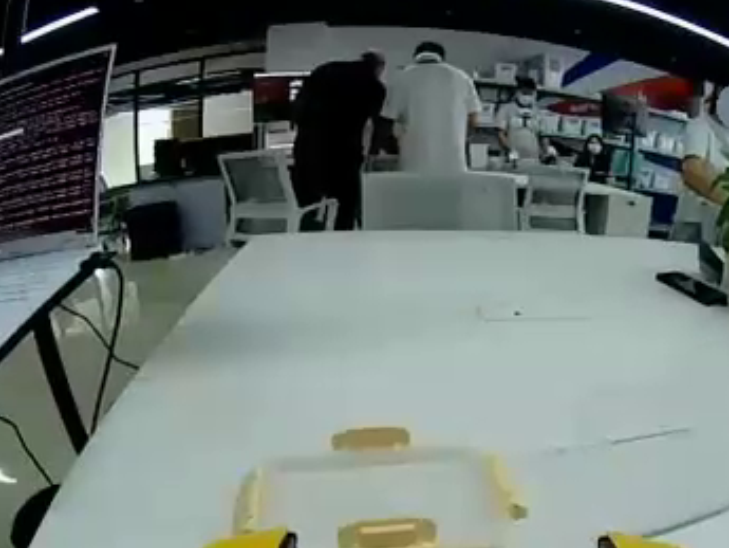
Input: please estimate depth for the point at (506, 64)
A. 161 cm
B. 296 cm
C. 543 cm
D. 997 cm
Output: C. 543 cm
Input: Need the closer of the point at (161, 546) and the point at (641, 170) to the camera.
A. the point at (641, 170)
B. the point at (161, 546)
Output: B. the point at (161, 546)
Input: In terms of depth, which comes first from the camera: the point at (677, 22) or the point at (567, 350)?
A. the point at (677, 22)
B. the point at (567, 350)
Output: B. the point at (567, 350)
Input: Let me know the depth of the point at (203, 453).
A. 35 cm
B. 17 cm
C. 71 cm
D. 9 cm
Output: A. 35 cm
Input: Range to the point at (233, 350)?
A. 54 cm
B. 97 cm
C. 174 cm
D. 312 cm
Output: A. 54 cm
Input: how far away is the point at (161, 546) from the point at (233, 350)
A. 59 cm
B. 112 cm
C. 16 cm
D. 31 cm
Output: D. 31 cm
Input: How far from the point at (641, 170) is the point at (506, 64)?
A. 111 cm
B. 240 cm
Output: B. 240 cm
